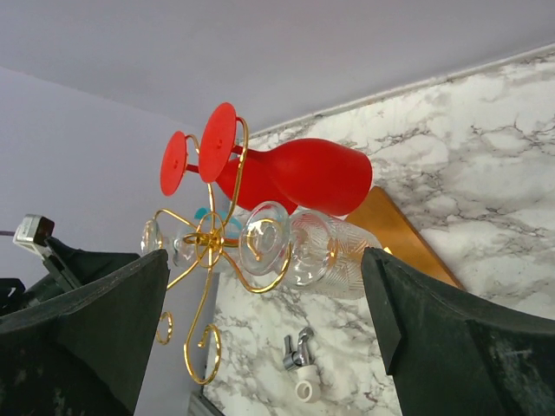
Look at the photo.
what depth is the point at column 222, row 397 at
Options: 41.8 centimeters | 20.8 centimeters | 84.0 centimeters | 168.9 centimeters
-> 84.0 centimeters
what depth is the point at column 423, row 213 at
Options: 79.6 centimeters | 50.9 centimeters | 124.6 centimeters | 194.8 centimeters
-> 50.9 centimeters
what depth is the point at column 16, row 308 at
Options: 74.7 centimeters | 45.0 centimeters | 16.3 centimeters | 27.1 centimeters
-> 45.0 centimeters
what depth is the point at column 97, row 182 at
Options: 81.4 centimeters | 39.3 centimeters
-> 81.4 centimeters
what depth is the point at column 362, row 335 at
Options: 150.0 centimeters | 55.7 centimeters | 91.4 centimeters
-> 55.7 centimeters
